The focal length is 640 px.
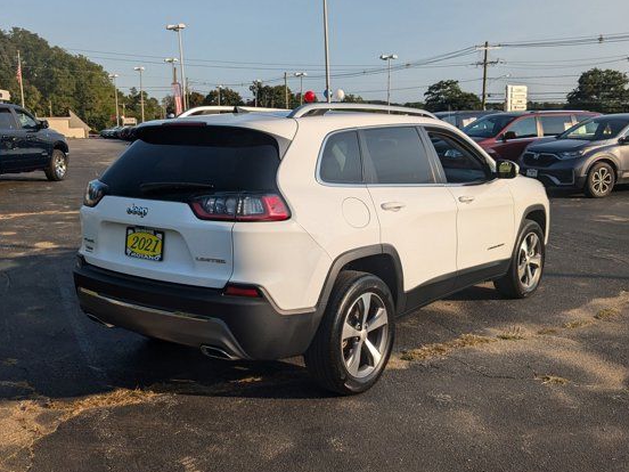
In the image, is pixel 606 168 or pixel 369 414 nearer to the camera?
pixel 369 414

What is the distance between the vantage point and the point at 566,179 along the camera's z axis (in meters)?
13.0

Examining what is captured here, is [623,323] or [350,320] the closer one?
[350,320]

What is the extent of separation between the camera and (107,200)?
3800mm

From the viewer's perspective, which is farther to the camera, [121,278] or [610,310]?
[610,310]

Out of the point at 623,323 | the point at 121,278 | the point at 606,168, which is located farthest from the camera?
the point at 606,168

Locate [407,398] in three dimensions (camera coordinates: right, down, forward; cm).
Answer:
(55, 96, 378)

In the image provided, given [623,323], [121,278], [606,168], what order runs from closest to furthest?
[121,278] < [623,323] < [606,168]

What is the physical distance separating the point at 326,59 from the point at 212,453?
30.2 metres

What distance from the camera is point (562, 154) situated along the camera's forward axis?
13125 millimetres

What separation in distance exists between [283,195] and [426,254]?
53.8 inches

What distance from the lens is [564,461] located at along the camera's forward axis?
3.10 m

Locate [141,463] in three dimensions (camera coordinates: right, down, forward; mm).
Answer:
(-824, 1084, 3040)

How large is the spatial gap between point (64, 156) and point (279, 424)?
49.1 ft

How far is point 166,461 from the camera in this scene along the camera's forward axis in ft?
10.0

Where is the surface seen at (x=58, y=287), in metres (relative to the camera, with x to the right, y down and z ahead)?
(-2.45, 0.50, 6.10)

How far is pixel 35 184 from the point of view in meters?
15.5

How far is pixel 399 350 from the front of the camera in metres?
4.57

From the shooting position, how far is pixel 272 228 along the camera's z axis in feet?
10.7

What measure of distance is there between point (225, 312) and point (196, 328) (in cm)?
20

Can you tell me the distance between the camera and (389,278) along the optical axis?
4097 millimetres

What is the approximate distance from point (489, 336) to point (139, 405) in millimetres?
2632

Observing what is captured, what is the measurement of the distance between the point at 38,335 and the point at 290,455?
2569 mm
